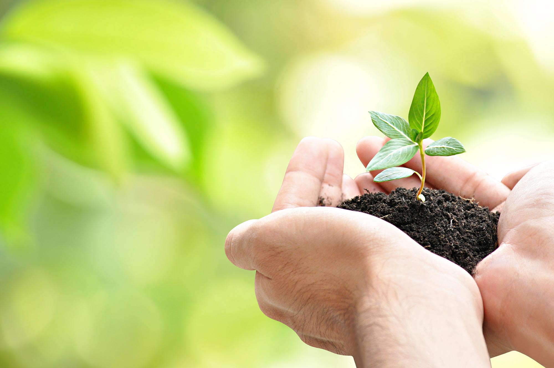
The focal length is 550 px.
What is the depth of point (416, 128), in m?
0.296
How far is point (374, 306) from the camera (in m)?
0.246
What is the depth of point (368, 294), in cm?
25.2
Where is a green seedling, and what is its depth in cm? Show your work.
Location: (411, 137)
Edge pixels: (389, 180), (434, 86)
Apparent size = √((434 − 389)² + (180 − 86)²) = 104 px
Actual size ≈ 5.6 cm
Distance = focal length × actual size ÷ apparent size = 550 × 5.6 ÷ 104 = 29.6 cm
